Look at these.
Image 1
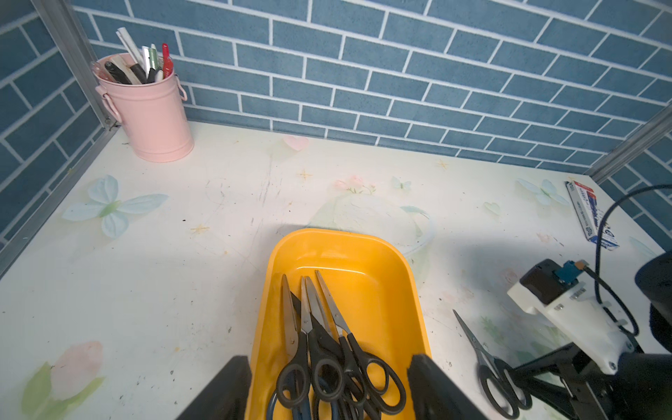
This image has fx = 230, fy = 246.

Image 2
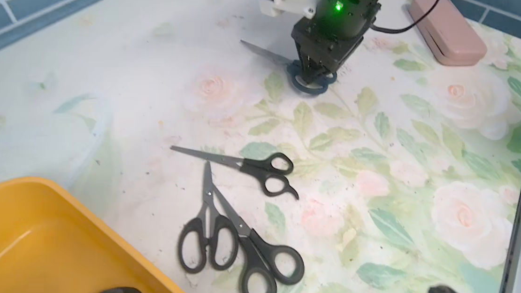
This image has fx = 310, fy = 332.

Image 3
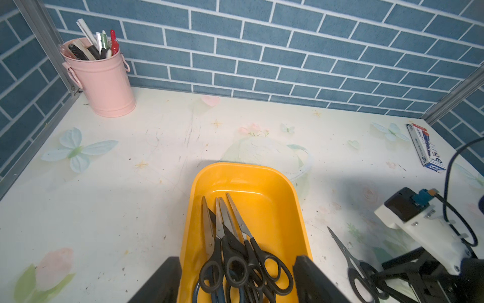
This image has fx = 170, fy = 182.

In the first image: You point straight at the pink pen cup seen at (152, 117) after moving 26 centimetres left and 6 centimetres up.
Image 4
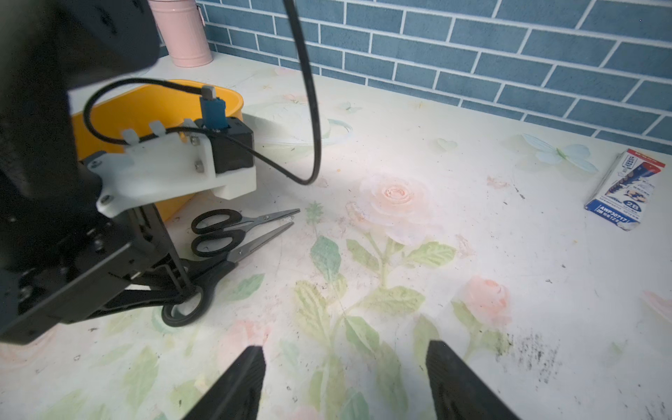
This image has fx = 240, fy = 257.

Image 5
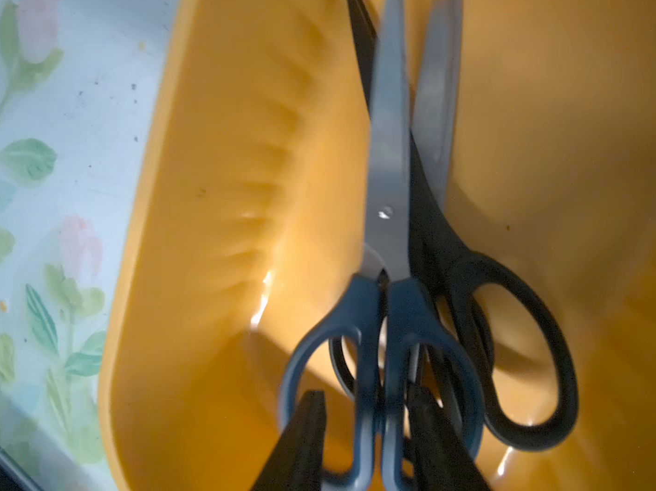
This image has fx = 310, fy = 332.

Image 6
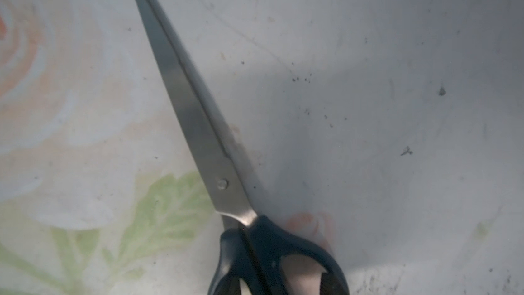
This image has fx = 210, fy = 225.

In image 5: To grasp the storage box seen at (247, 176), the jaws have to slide left.
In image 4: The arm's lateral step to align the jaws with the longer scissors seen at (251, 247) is 10 centimetres left.
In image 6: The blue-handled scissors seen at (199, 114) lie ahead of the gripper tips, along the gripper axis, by 3 centimetres.
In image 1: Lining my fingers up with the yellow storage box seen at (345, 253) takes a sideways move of 2 centimetres right.
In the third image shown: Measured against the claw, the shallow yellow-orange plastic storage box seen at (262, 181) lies right.
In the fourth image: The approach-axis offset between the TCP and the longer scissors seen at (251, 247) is 15 centimetres.
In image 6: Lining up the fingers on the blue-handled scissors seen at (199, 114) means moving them 3 centimetres left and 6 centimetres up.
